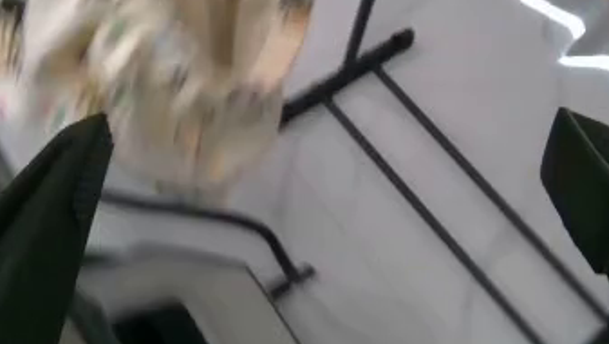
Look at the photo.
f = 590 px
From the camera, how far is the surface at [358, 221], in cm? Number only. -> 115.4
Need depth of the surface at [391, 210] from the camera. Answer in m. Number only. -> 1.171
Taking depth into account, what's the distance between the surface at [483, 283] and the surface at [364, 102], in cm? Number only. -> 43.8
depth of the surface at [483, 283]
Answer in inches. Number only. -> 44.6
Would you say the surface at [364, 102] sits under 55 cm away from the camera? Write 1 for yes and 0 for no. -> 0
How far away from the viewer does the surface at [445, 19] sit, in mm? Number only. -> 1366
